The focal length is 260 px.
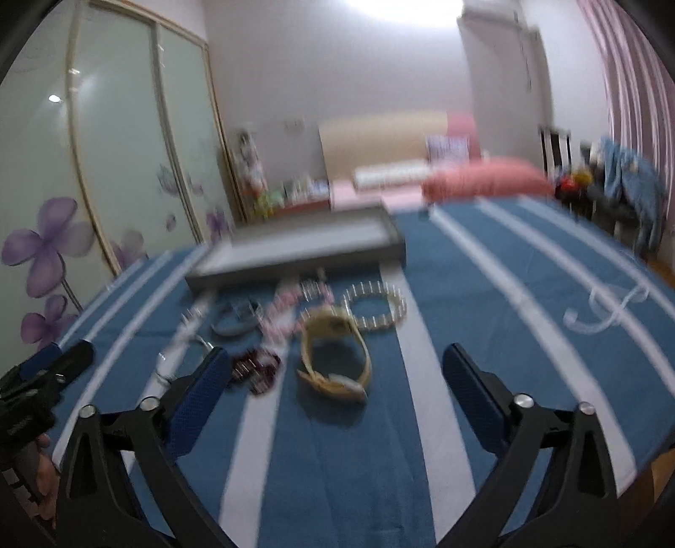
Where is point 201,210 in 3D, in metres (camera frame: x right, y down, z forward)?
(-0.971, -0.454, 1.640)

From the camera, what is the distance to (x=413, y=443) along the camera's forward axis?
135 mm

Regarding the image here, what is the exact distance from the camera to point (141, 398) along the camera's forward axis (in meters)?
0.19

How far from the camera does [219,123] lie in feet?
6.33

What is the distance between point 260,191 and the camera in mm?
2135

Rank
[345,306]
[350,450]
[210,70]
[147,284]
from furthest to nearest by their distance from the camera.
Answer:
[210,70]
[147,284]
[345,306]
[350,450]

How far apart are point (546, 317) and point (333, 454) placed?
225 mm

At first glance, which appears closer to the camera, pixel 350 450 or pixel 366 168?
pixel 350 450

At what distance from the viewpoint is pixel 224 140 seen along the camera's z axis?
201.9 cm

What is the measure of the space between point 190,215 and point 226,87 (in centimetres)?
137.8

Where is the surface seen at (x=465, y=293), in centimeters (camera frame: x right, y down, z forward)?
(13.6, 2.1, 25.2)

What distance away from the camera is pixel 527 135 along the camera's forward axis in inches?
76.86

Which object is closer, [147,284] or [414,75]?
[147,284]

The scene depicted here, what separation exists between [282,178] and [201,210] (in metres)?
0.88

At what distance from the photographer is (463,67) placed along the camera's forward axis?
169.4cm

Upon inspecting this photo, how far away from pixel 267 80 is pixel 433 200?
1817 mm

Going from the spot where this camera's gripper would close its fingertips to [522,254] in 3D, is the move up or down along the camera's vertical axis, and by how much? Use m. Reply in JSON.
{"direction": "up", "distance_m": 0.062}

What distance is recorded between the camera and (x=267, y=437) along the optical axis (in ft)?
0.51

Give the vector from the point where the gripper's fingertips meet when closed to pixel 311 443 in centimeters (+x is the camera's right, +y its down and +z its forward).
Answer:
(-1.8, 7.7, 1.8)

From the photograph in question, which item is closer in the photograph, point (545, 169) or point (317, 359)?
point (317, 359)

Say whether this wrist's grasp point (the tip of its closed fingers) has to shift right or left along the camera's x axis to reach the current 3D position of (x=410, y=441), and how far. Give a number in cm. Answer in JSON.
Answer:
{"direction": "right", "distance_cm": 4.6}

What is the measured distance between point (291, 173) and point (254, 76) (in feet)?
3.45

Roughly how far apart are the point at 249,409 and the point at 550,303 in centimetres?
30.2

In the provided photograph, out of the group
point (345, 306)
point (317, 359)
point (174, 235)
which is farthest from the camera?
point (174, 235)

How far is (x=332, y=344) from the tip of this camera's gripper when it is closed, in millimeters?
103

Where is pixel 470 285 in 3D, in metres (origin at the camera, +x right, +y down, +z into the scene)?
(0.148, 0.013, 0.262)

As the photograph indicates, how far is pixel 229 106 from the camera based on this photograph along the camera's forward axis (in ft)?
6.25
